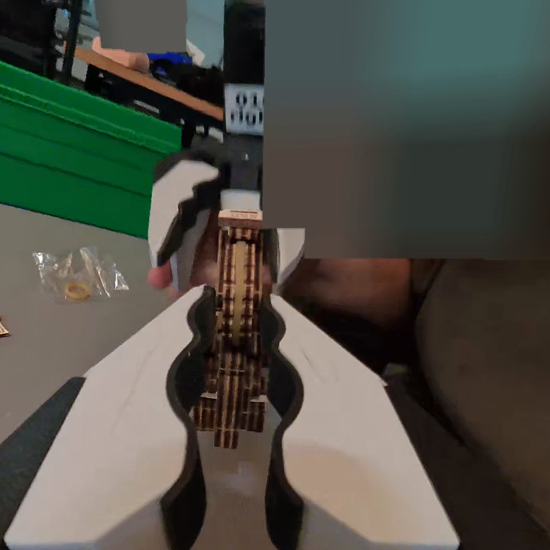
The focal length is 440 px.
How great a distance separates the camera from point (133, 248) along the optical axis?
0.477m

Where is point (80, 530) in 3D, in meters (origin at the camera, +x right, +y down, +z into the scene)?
(-0.029, 0.038, 0.058)

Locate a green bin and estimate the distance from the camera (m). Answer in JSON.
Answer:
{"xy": [32, 145], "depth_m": 0.423}

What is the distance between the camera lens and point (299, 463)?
7.3 cm

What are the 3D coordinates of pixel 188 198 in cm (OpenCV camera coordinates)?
(-4.3, -3.4, 21.5)

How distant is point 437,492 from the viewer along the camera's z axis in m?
0.069

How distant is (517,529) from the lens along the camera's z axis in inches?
2.53

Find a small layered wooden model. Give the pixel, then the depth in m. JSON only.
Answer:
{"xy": [237, 357], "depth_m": 0.141}

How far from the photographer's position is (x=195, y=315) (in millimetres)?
115

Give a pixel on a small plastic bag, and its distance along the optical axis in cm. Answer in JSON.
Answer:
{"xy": [80, 279], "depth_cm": 35.9}

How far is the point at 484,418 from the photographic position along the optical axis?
0.228 meters

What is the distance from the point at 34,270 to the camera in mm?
355

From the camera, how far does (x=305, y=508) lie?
0.213ft
